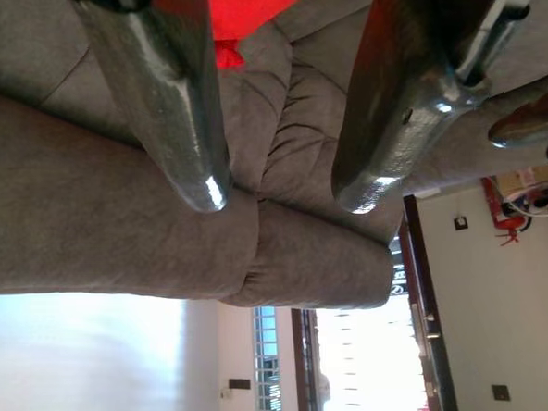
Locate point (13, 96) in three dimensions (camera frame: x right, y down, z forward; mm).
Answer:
(-294, -123, 409)

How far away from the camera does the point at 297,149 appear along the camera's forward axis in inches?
32.60

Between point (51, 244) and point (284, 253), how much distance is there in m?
0.46

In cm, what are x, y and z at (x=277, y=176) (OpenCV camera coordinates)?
(0.8, -6.4, 80.2)

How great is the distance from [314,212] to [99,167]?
549 mm

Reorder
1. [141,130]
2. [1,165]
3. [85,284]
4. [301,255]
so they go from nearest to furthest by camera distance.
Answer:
[141,130] → [1,165] → [85,284] → [301,255]

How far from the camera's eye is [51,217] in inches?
16.10

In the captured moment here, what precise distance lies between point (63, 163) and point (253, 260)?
409 millimetres

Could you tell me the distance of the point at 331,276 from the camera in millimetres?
905

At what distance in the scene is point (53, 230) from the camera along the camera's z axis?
1.354 feet

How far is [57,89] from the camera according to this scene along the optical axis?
0.44m

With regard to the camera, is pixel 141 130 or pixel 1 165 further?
pixel 1 165

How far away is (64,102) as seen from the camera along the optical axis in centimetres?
44.7

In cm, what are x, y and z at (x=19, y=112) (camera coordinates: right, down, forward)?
(-28.0, -10.2, 39.8)

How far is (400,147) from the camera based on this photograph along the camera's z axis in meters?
0.07

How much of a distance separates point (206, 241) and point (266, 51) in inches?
14.80

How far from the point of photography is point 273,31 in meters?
0.70

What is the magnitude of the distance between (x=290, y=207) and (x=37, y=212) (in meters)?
0.54

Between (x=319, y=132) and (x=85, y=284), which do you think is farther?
(x=319, y=132)

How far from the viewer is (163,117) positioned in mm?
65

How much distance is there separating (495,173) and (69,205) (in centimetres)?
113.7

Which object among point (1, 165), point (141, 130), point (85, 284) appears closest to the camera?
point (141, 130)

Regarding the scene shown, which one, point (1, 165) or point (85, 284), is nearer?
point (1, 165)
